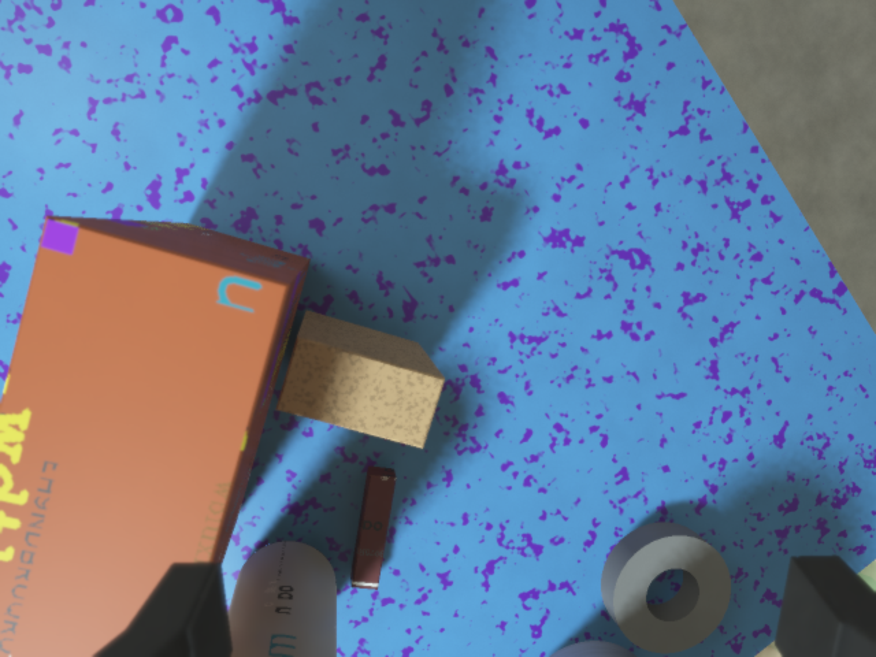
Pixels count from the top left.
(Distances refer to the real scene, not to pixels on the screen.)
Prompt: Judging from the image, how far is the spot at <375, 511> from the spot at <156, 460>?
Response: 19.6 cm.

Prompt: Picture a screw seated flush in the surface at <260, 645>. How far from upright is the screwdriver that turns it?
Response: 90 deg.

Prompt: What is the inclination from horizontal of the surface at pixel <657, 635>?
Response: 0 deg.

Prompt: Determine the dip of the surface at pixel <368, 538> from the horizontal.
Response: 1 deg.

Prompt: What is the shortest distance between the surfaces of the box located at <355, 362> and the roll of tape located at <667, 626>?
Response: 15.5 cm.

